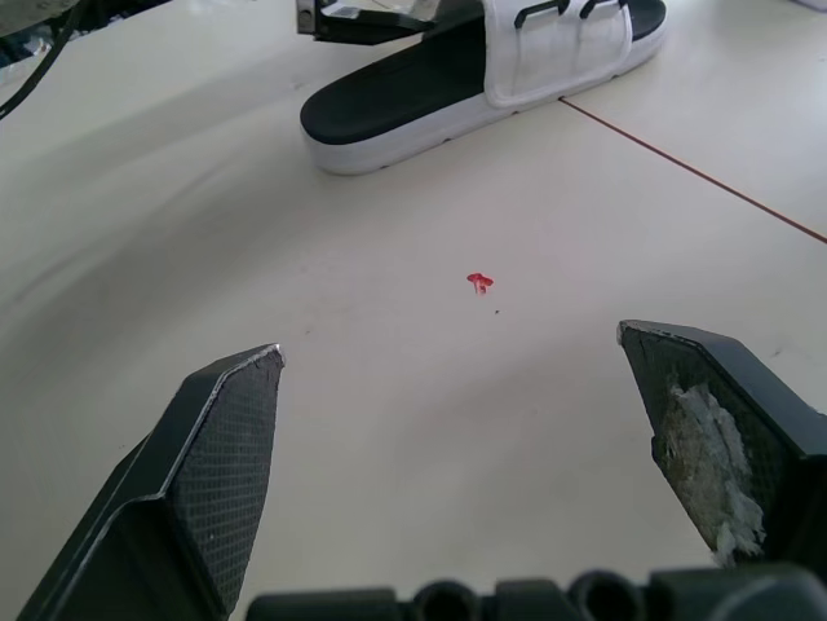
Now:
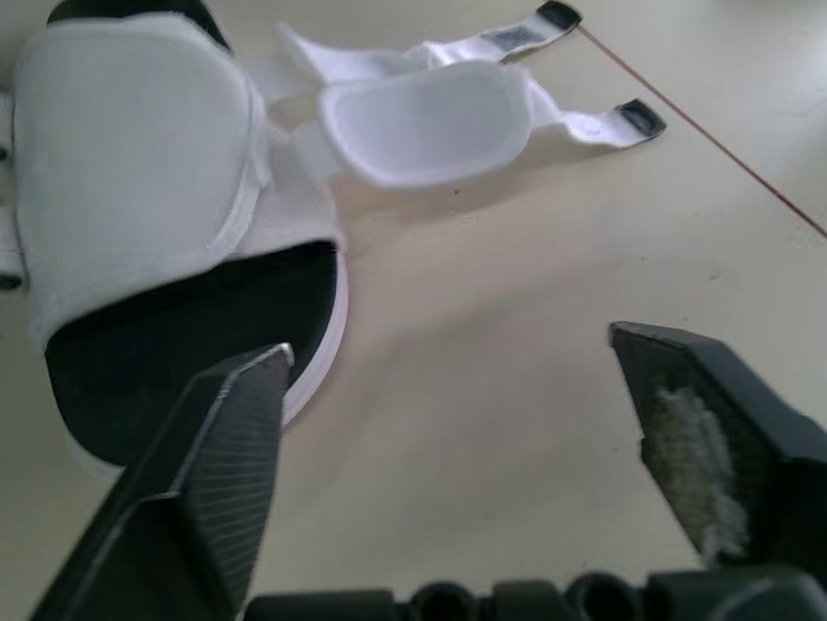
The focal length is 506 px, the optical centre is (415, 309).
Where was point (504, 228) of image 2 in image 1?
[554, 343]
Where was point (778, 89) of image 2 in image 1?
[810, 137]
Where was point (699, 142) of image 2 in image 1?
[736, 212]
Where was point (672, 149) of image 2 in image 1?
[709, 226]
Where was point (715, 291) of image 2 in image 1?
[782, 371]
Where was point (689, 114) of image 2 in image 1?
[719, 185]
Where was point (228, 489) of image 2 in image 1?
on the gripper
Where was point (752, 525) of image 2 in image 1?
on the gripper
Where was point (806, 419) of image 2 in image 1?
on the gripper
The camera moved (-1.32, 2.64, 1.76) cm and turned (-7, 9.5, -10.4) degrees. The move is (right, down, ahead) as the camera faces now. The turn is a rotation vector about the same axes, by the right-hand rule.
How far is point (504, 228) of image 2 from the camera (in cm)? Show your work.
Match in image 1: (554, 343)
Lens distortion: small
With the camera's turn undone = (554, 343) rotated by (7, -9.5, 10.4) degrees = (464, 297)
Disparity in y = 297 - 228 = 69 px
Pixels from centre = 297 - 309 = -12 px
Depth = (focal length × move down - pixels from centre × move ahead) / disparity = (506 × 2.64 - (-12) × 1.76) / 69 = (1335.84 - (-21.12)) / 69 = 1356.96 / 69 = 19.7 cm
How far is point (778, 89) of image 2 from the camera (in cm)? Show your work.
Match in image 1: (810, 137)
Lens distortion: small
With the camera's turn undone = (810, 137) rotated by (7, -9.5, 10.4) degrees = (729, 152)
Disparity in y = 152 - 89 = 63 px
Pixels from centre = 152 - 309 = -157 px
Depth = (focal length × move down - pixels from centre × move ahead) / disparity = (506 × 2.64 - (-157) × 1.76) / 63 = (1335.84 - (-276.32)) / 63 = 1612.16 / 63 = 25.6 cm
